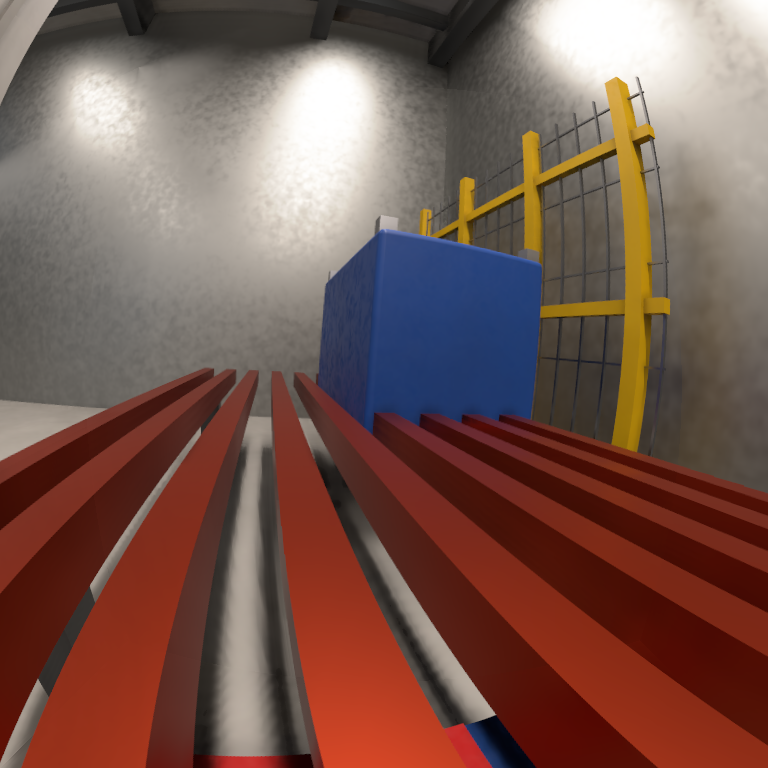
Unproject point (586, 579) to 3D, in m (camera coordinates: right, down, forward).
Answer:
(0.188, 0.181, 0.285)

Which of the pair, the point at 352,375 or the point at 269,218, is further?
the point at 269,218

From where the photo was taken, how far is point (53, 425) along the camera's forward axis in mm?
1888

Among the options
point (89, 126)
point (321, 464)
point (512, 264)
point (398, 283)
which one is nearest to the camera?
point (398, 283)

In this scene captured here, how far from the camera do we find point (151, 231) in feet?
8.478

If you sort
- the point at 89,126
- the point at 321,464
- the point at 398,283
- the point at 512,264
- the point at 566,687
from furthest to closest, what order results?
1. the point at 89,126
2. the point at 321,464
3. the point at 512,264
4. the point at 398,283
5. the point at 566,687

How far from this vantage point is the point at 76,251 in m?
2.379

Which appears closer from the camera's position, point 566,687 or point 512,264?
point 566,687

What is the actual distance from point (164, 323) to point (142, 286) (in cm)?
38.1

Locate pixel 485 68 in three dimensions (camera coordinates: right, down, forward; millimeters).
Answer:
(892, -2773, 2436)

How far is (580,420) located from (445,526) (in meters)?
1.643

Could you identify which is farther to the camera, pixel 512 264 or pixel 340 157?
pixel 340 157

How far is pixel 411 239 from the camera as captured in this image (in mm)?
961

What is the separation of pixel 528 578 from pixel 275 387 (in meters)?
1.211

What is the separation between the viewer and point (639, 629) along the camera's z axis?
214 millimetres

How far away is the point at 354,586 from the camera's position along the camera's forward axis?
23.9 centimetres

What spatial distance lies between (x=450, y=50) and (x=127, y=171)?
336.2 cm

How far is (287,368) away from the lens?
3.069 meters

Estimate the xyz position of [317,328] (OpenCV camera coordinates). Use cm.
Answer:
(-55.5, -46.3, 310.6)

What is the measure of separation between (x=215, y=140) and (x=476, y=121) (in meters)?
2.284

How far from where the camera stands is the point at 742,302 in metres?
0.885

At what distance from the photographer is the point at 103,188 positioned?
237.4 cm

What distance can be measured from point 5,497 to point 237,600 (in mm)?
659
